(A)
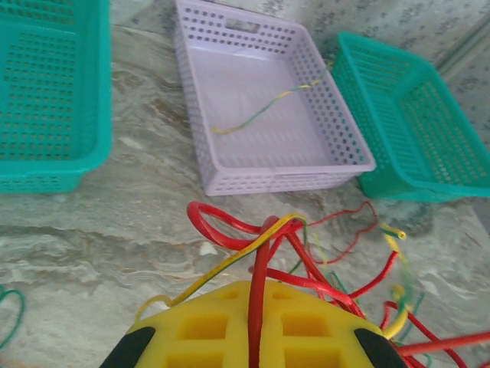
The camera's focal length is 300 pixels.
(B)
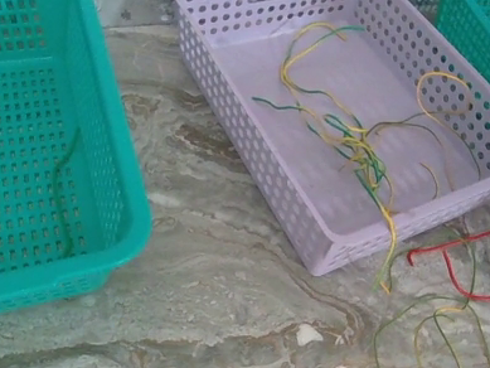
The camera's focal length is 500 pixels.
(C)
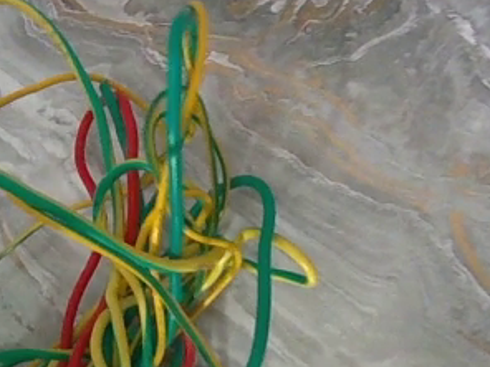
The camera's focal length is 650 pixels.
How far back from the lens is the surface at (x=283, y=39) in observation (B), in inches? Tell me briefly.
Roughly 24.4 in from the viewpoint.

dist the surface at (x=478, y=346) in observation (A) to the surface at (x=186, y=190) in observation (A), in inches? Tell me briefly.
approx 19.4 in

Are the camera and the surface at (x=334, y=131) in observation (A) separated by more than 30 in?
Nope

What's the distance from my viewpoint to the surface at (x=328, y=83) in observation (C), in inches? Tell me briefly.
The camera is 7.1 in from the surface at (x=328, y=83) in observation (C).

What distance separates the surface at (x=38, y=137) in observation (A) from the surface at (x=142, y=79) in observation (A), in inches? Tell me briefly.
Estimated: 7.0 in.

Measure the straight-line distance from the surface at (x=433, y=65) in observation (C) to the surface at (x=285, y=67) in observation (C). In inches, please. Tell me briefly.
About 1.5 in, straight-line.

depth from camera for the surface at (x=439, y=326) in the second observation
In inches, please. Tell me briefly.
16.4 in or so.

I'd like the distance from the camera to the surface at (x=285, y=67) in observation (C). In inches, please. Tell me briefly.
7.2 in.

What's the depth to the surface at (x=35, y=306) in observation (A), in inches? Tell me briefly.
Its depth is about 11.1 in.

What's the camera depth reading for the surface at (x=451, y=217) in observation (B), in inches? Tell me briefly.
The surface at (x=451, y=217) in observation (B) sits about 18.7 in away.

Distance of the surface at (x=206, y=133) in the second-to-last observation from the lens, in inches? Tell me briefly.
20.4 in.

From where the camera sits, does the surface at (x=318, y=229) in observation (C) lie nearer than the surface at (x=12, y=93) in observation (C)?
Yep

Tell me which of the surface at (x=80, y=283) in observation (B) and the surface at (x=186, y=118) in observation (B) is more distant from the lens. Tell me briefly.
The surface at (x=186, y=118) in observation (B), by depth.

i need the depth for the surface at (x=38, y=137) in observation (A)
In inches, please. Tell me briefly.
Roughly 14.2 in from the viewpoint.

